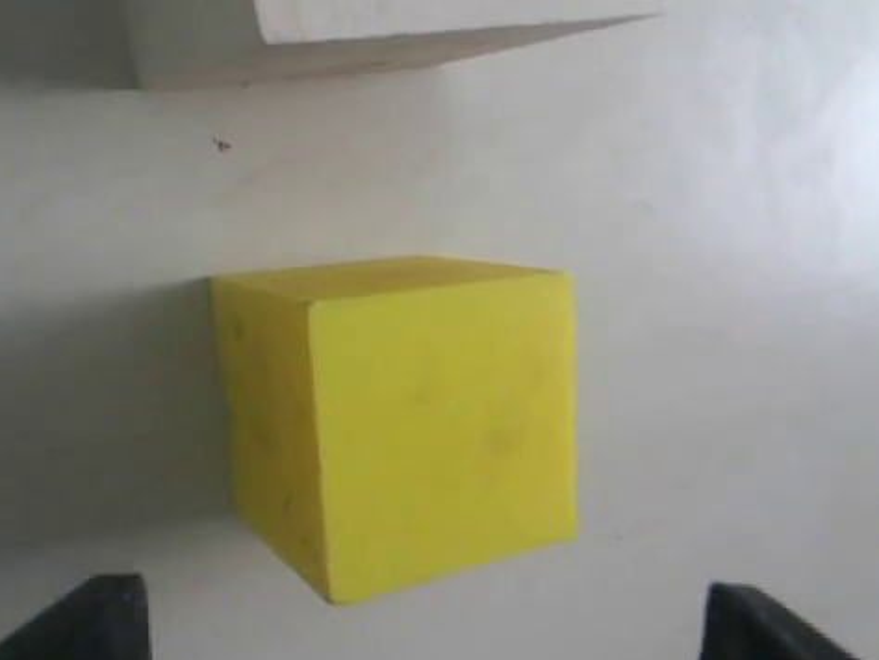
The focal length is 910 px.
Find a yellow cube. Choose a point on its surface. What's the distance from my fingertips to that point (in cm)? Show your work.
Where the fingertips would meet: at (439, 647), depth ≈ 12.0 cm
Yellow cube: at (399, 388), depth ≈ 17.4 cm
Ahead = object depth - fingertip depth = 17.4 - 12.0 = 5.4 cm
Right of the fingertips ≈ -0.7 cm
Down from the fingertips ≈ -3.5 cm
Distance = √(ahead² + right² + down²) = √(5.4² + (-0.7)² + (-3.5)²) = 6.5 cm
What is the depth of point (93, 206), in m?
0.199
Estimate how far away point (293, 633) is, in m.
0.243
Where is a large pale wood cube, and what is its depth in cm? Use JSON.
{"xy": [190, 41], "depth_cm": 16.2}
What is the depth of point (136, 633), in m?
0.113
